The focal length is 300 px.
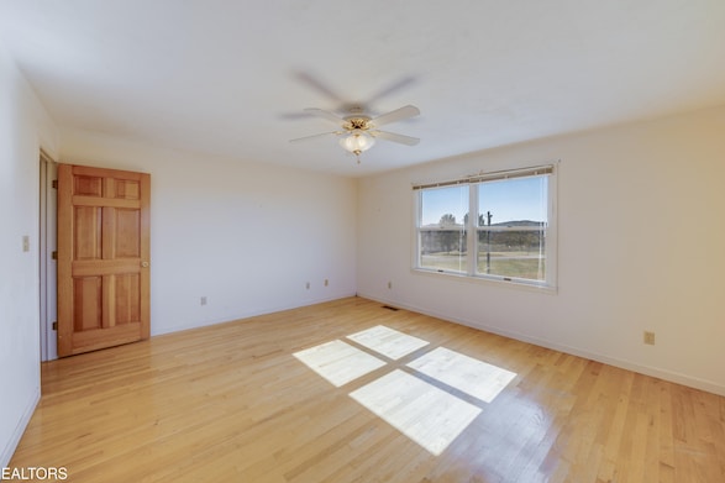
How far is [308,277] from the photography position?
526cm

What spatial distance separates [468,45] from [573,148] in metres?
2.31

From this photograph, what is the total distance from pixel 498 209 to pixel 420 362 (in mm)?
2242

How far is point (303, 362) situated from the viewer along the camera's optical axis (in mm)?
3048

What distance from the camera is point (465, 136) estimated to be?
3.35 meters

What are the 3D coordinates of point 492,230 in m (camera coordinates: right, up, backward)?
(1.73, 0.16, -4.06)

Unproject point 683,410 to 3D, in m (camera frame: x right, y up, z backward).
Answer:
(2.45, -1.29, -2.40)

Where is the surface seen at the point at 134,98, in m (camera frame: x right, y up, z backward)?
(-1.86, 1.17, -2.30)

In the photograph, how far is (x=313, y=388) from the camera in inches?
102

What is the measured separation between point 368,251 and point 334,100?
12.0ft

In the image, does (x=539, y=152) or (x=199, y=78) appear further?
(x=539, y=152)

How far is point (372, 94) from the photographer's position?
7.42ft

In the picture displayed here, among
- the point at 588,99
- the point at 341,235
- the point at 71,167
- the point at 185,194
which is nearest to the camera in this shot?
the point at 588,99

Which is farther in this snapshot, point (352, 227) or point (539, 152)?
point (352, 227)

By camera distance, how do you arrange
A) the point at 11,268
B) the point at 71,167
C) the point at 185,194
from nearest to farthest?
the point at 11,268 → the point at 71,167 → the point at 185,194

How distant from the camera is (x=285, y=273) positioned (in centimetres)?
494

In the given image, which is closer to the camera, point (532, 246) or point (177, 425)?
point (177, 425)

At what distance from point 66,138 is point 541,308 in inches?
222

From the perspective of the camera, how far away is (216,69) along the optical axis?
1919 millimetres

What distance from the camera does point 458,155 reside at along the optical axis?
13.7ft

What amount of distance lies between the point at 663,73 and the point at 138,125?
4400 millimetres

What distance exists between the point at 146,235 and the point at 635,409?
5034 mm

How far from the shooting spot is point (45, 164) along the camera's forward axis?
9.34 feet
